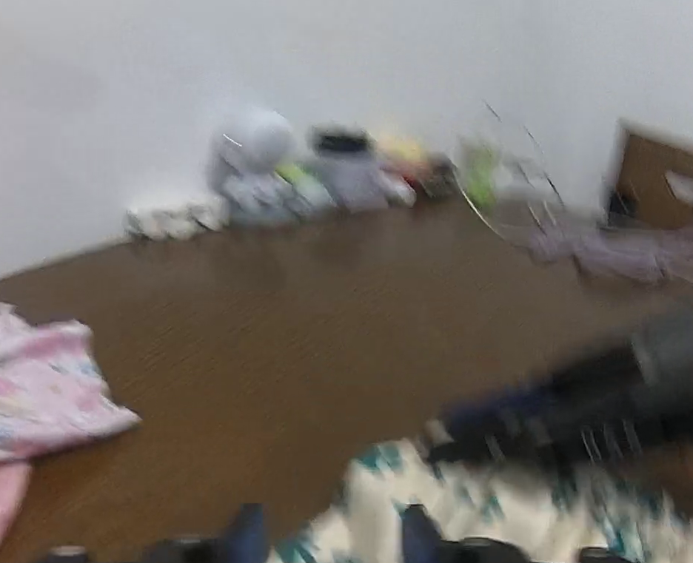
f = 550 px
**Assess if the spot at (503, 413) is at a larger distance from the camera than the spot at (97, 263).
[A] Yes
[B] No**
B

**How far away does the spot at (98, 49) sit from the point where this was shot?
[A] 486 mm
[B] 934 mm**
A

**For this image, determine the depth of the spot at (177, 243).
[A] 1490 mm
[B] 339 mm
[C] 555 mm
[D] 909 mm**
C

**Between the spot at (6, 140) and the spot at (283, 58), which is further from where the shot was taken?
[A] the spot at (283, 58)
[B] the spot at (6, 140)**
A

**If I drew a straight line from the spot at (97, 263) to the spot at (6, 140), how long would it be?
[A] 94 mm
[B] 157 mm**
B

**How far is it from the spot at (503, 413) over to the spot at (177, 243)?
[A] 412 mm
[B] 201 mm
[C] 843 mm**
A

